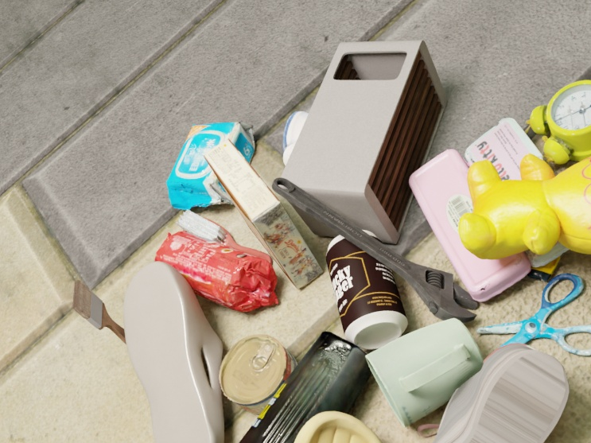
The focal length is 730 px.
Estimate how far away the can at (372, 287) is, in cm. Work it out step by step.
Edge pixels: (338, 234), (373, 349)
Actual size ≈ 13.7 cm
Size in pixels = √((373 - 338)² + (349 - 234)²) = 120 px
Depth = focal length × actual size / size in pixels = 730 × 13.7 / 120 = 83.3 cm
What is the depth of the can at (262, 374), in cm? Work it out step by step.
Edge pixels: (276, 339), (230, 401)
Actual size ≈ 9.0 cm
Size in pixels = √((276 - 230)² + (401 - 339)²) = 77 px
Depth = focal length × actual size / size in pixels = 730 × 9.0 / 77 = 85.3 cm
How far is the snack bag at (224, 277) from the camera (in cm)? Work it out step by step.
Edge pixels: (154, 260), (278, 297)
Actual size ≈ 16.3 cm
Size in pixels = √((278 - 154)² + (297 - 260)²) = 129 px
Depth = focal length × actual size / size in pixels = 730 × 16.3 / 129 = 92.2 cm
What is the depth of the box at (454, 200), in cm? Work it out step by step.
Edge pixels: (445, 149), (518, 281)
Actual size ≈ 17.2 cm
Size in pixels = √((518 - 445)² + (281 - 149)²) = 151 px
Depth = focal length × actual size / size in pixels = 730 × 17.2 / 151 = 83.2 cm
